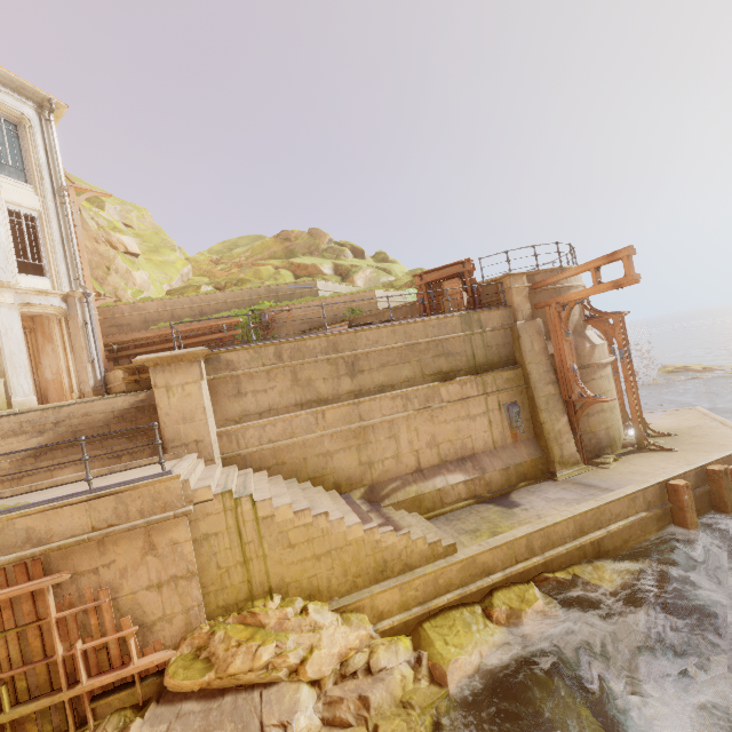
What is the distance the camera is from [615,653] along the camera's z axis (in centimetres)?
799

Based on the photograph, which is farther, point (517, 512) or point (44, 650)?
point (517, 512)

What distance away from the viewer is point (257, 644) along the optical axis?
661cm

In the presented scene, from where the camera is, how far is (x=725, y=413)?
77.2 feet

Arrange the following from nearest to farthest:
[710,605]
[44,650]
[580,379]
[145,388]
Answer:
[44,650]
[710,605]
[580,379]
[145,388]

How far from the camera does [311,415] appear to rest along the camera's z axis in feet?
34.1

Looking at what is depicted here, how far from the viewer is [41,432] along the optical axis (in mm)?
9477

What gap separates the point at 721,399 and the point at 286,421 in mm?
33050

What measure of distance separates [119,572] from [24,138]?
59.1ft

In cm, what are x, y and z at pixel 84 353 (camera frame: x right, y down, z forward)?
(-1161, -49, 1507)

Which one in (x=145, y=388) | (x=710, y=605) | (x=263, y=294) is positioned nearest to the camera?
(x=710, y=605)

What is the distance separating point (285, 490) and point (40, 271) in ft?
55.7

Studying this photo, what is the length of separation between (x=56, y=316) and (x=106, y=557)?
1281 cm

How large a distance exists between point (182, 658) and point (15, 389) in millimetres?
11534

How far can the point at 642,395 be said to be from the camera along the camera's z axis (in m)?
32.0

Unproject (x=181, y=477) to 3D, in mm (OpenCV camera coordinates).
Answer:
(-3554, 2146, 7043)

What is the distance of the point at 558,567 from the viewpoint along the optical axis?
921 cm

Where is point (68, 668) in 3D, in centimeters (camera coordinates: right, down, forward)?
(-504, 512, 620)

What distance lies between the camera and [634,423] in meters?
13.2

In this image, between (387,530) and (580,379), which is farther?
(580,379)

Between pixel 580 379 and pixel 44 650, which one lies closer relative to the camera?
pixel 44 650

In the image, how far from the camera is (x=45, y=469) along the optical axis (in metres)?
8.49

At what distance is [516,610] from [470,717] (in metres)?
2.23
